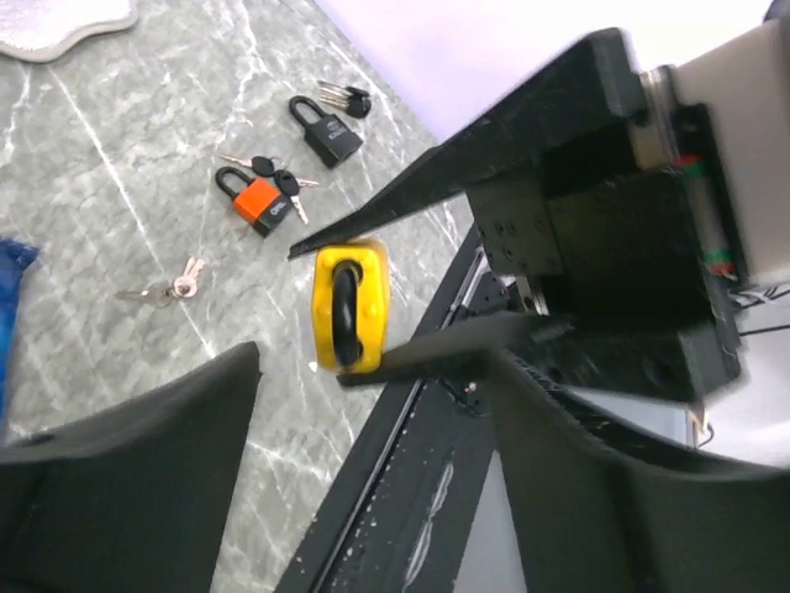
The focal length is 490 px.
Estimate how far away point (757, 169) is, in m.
0.11
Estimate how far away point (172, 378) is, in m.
0.36
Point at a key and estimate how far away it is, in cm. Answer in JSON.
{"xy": [157, 295], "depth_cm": 37.7}
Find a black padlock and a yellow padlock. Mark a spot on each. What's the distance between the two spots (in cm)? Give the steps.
Black padlock: at (330, 138), depth: about 53.3 cm
Yellow padlock: at (352, 271), depth: about 16.0 cm
Difference across the image: about 17.7 cm
Depth difference = 53.3 - 16.0 = 37.3 cm
Total distance = sqrt(difference across the image^2 + depth difference^2) = sqrt(17.7^2 + 37.3^2) = 41.3 cm
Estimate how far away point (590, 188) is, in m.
0.14
